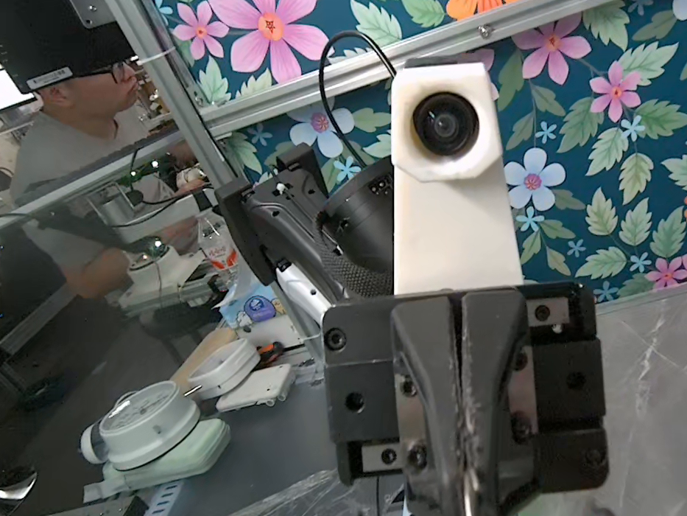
**Question:** distance from camera to the spot at x=593, y=130?
1. 122.9 centimeters
2. 59.5 centimeters
**Answer:** 2.

**Question:** Which is further into the scene, the spot at x=361, y=273 or the spot at x=616, y=200?
1. the spot at x=361, y=273
2. the spot at x=616, y=200
**Answer:** 2.

**Question:** How much farther from the viewer is the spot at x=47, y=214 than the spot at x=595, y=53?
1. 22.8 centimeters
2. 130.2 centimeters
3. 40.7 centimeters
4. 72.8 centimeters
**Answer:** 1.

**Question:** Tell me the distance from the camera to the spot at x=563, y=153.
1. 121.3 centimeters
2. 237.8 centimeters
3. 466.1 centimeters
4. 61.9 centimeters
**Answer:** 4.

**Question:** Next, the distance between the spot at x=563, y=153 and the spot at x=593, y=130.
1. 7.7 centimeters
2. 2.9 centimeters
3. 4.7 centimeters
4. 12.6 centimeters
**Answer:** 3.

**Question:** Roughly how far is the spot at x=576, y=23 from the spot at x=595, y=53 in the actual scene?
1. 4.3 centimeters
2. 14.4 centimeters
3. 7.8 centimeters
4. 2.3 centimeters
**Answer:** 1.

**Question:** what is distance between the spot at x=616, y=200 and the spot at x=47, y=214
1. 113.8 centimeters
2. 77.1 centimeters
**Answer:** 2.

